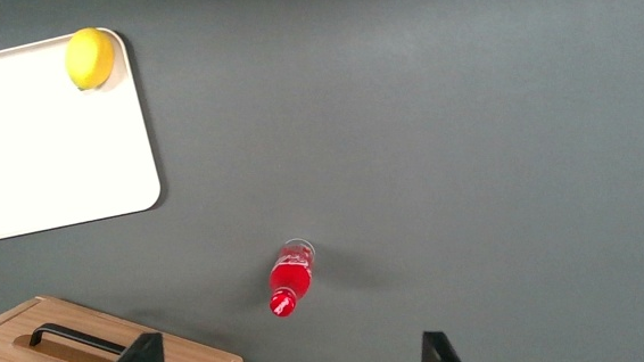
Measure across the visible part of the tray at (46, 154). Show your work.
Physical size ≈ 26.5 cm
Edges: (19, 47), (55, 227)
Apparent size = sqrt((55 - 19)^2 + (227 - 47)^2) = 184 px
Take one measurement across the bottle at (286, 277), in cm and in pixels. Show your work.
Physical size ≈ 5.2 cm
Edges: (270, 275), (310, 281)
Apparent size = sqrt((310 - 270)^2 + (281 - 275)^2) = 40 px
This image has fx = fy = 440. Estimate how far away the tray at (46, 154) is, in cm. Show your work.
Distance = focal length * physical size / apparent size = 440 * 26.5 / 184 = 63.4 cm
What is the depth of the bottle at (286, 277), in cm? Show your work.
Distance = focal length * physical size / apparent size = 440 * 5.2 / 40 = 57.2 cm
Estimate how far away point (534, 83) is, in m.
0.61
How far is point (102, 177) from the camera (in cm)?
64.6
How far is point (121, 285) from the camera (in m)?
0.67
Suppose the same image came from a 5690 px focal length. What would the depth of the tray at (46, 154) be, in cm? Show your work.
Distance = focal length * physical size / apparent size = 5690 * 26.5 / 184 = 819.5 cm
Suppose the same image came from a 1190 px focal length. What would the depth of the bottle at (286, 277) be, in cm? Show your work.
Distance = focal length * physical size / apparent size = 1190 * 5.2 / 40 = 154.7 cm
